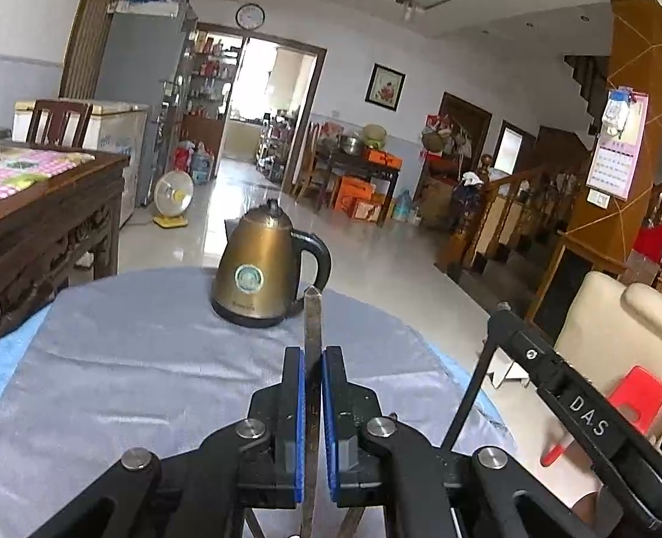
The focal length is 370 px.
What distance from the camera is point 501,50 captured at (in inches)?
163.05

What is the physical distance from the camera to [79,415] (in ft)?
1.157

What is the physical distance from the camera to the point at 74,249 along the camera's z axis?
2.199ft

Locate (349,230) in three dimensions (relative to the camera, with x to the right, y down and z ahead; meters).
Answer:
(0.193, -0.407, 3.851)

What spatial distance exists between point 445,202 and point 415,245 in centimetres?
120.0

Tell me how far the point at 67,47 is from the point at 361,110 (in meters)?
3.736

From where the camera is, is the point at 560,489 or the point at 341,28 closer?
the point at 560,489

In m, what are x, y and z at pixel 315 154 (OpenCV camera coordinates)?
(-0.191, -1.471, 4.528)

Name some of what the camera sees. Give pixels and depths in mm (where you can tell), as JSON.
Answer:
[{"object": "flat metal utensil", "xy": [311, 331]}, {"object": "brass kettle", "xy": [263, 272], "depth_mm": 643}, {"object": "grey-clothed bench", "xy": [118, 379], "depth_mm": 439}]

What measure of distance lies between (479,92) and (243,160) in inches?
147.01

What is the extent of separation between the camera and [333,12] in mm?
3895

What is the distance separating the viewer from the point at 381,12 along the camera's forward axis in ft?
12.537

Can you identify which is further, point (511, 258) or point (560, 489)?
point (511, 258)

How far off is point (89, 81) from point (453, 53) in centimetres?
467.5

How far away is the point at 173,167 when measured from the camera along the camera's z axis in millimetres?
3756

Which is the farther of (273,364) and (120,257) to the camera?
(120,257)

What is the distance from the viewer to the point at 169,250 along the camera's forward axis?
2224 mm

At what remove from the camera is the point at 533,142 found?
17.567ft
